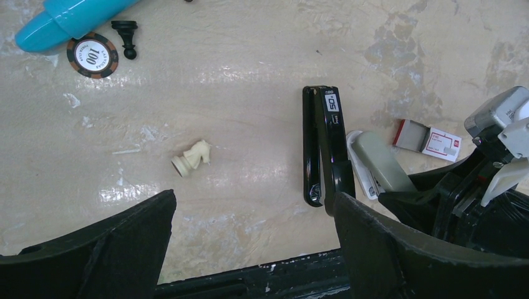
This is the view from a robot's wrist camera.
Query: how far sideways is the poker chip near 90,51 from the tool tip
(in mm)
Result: 152 millimeters left
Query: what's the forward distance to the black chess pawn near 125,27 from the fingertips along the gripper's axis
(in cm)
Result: 16 centimeters
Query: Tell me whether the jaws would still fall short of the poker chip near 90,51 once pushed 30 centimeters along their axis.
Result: No
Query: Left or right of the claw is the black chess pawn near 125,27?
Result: Left
